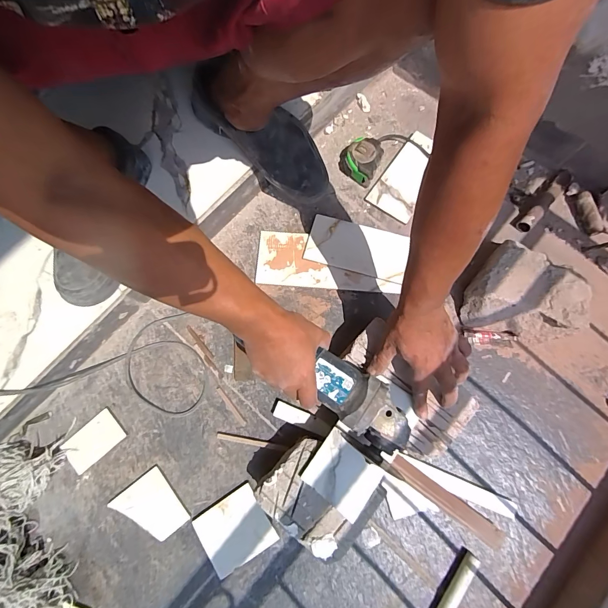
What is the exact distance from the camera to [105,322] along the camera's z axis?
569mm

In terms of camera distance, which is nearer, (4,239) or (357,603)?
(357,603)

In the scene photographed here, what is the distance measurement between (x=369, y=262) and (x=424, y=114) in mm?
373

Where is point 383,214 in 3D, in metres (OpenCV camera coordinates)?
(0.152, -0.170, 0.656)

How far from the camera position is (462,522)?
1.684 ft

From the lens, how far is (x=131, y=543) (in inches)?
21.11

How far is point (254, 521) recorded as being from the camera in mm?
533

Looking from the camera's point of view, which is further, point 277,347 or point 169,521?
point 169,521

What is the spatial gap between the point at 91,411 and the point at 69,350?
0.113 meters

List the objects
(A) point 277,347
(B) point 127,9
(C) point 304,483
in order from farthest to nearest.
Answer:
(C) point 304,483 → (A) point 277,347 → (B) point 127,9

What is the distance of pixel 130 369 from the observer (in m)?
0.592

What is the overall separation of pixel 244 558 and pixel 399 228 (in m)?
0.607

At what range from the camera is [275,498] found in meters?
0.481

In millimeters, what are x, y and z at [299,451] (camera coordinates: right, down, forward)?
(-6, 213, 498)

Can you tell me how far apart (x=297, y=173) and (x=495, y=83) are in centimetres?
39.8

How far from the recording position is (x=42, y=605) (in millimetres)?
495

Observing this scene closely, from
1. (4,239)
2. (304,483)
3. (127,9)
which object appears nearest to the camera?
(127,9)

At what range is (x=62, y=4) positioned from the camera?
19.8cm

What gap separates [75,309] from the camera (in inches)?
21.44

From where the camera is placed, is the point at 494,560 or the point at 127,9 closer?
the point at 127,9

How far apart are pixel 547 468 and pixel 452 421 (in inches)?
7.78

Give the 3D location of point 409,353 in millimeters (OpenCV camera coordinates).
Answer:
(139, 65, 452)

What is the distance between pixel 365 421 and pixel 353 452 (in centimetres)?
8.0
